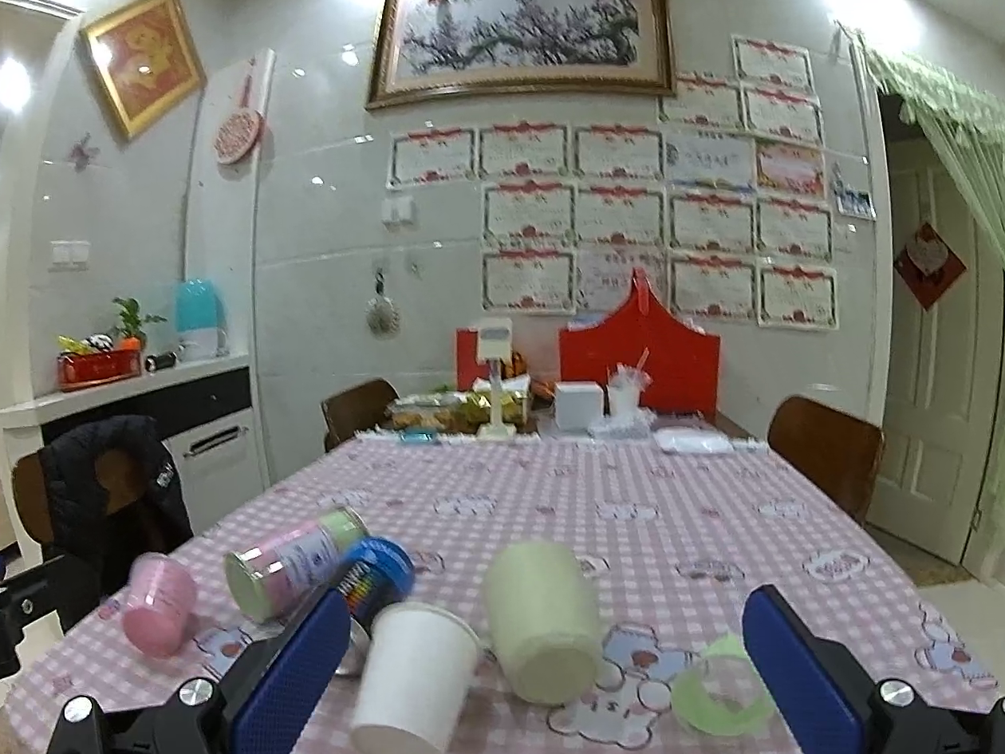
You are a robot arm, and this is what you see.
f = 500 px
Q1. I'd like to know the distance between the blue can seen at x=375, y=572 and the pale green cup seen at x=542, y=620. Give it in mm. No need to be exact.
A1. 140

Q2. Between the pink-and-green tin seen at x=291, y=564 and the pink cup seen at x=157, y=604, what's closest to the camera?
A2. pink cup

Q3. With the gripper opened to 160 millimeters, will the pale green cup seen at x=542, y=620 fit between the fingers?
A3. Yes.

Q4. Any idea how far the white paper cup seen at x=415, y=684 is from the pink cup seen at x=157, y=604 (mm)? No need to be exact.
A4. 234

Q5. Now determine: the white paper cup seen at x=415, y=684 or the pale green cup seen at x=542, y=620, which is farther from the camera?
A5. pale green cup

